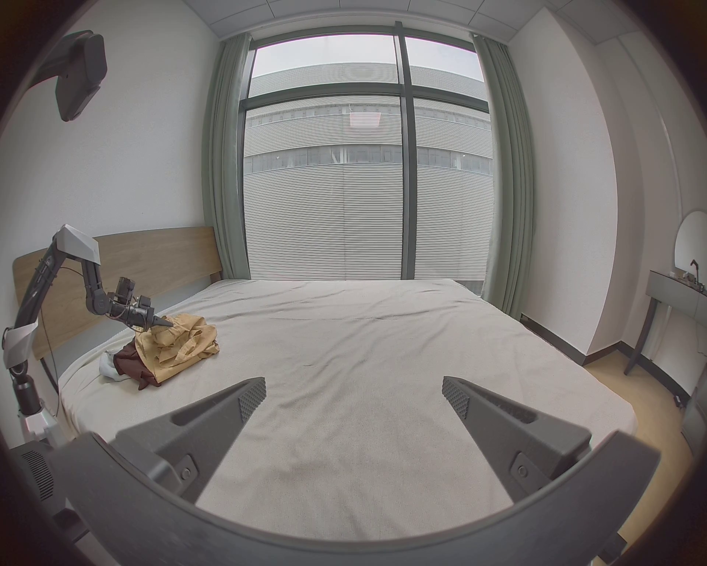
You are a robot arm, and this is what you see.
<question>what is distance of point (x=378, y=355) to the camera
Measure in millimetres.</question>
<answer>roughly 578 mm</answer>
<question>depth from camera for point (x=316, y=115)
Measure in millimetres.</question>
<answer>roughly 1287 mm</answer>
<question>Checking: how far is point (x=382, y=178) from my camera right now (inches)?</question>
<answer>roughly 56.3 in</answer>
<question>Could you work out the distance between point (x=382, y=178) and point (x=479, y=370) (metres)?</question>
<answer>roughly 1.483 m</answer>
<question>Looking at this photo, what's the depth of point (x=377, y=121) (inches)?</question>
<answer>roughly 51.2 in</answer>
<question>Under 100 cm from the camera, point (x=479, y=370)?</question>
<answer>yes</answer>
